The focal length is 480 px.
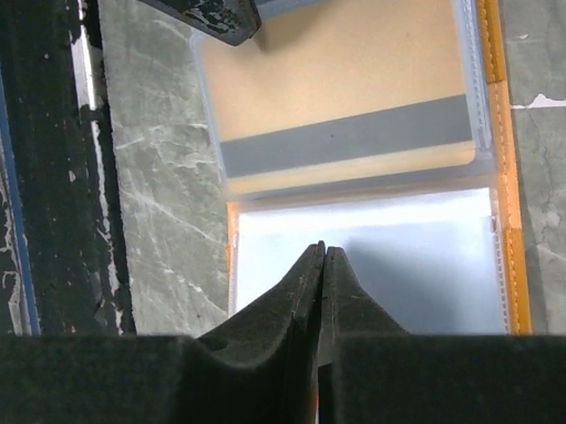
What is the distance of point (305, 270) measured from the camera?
0.388 feet

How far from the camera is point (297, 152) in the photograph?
0.15m

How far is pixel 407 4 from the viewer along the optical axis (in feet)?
0.42

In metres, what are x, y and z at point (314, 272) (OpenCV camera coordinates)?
(0.008, 0.015, 0.116)

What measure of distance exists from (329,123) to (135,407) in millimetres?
124

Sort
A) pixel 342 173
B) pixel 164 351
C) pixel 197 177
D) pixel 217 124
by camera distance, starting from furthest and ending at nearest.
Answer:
pixel 197 177 → pixel 217 124 → pixel 342 173 → pixel 164 351

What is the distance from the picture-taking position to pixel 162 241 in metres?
0.21

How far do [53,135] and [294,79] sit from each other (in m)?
0.14

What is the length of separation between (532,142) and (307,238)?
0.252 feet

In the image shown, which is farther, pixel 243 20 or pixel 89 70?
pixel 89 70

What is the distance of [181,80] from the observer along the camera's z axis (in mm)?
191

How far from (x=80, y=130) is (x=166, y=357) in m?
0.21

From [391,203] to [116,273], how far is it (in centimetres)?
14.1

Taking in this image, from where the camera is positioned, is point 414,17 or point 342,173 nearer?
point 414,17

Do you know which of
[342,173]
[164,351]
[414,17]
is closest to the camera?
[164,351]

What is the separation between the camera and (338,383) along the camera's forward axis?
1.23 inches

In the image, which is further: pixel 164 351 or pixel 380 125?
pixel 380 125

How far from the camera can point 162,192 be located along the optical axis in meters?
0.21

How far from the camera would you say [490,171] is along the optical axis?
129 mm

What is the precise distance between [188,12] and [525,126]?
0.326ft

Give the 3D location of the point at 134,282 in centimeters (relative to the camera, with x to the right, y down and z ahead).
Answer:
(-6.5, 3.2, 22.6)

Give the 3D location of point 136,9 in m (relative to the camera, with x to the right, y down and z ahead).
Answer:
(-0.057, -0.080, 0.195)

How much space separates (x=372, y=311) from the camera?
0.295 ft
